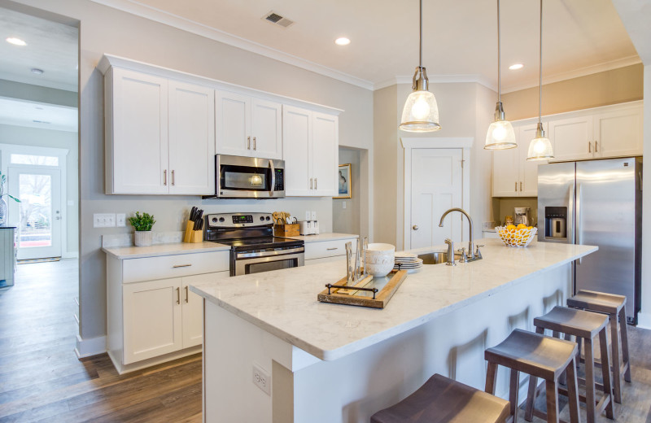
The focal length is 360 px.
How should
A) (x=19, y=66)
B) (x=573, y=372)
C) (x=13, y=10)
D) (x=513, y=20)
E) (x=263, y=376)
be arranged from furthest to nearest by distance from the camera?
1. (x=19, y=66)
2. (x=513, y=20)
3. (x=13, y=10)
4. (x=573, y=372)
5. (x=263, y=376)

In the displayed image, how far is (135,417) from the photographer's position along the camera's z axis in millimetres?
2055

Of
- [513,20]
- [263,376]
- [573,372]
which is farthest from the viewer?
[513,20]

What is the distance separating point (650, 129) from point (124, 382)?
495 cm

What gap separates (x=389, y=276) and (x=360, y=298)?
18.0 inches

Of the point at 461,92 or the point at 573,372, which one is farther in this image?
the point at 461,92

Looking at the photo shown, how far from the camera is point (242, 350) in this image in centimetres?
131

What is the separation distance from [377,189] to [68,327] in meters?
3.81

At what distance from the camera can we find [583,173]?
3834 millimetres

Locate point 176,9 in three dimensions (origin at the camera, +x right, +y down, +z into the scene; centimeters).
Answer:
(-126, -171, 306)

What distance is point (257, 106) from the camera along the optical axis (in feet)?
11.3

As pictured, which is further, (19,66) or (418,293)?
(19,66)

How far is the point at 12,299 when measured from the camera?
4516 mm

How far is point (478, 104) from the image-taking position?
466cm

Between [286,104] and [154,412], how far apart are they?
282 centimetres

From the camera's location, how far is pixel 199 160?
3.12 metres

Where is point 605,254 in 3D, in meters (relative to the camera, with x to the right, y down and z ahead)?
(2.87, 0.44, 3.71)

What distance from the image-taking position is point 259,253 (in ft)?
10.0

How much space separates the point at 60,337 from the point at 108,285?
3.04 feet

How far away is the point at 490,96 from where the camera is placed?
496 cm

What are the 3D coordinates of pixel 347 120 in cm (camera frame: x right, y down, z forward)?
(29, -118, 471)

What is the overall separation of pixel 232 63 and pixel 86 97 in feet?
4.50

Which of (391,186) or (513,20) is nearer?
(513,20)
